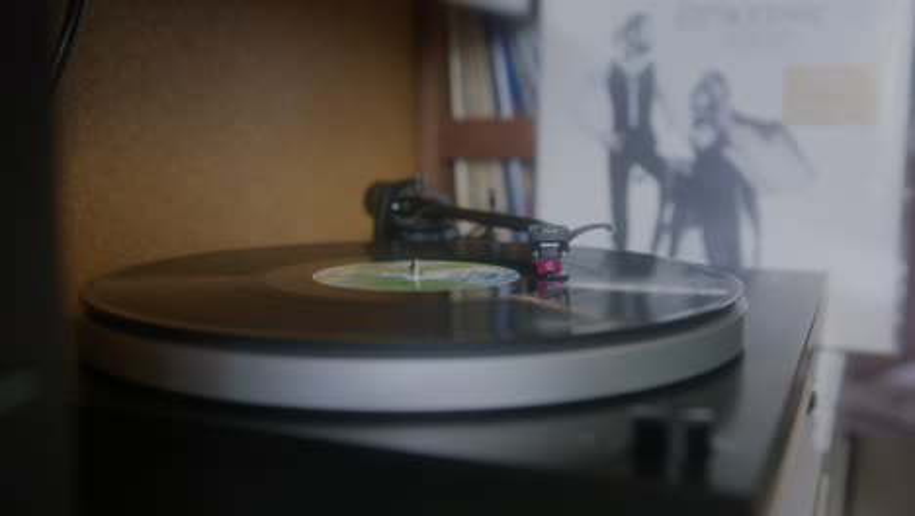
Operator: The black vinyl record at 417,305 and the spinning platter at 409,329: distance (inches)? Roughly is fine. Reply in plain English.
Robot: About 2 inches.
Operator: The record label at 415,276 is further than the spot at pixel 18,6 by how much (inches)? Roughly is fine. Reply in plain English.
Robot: by 11 inches
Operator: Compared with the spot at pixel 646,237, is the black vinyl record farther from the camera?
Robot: No
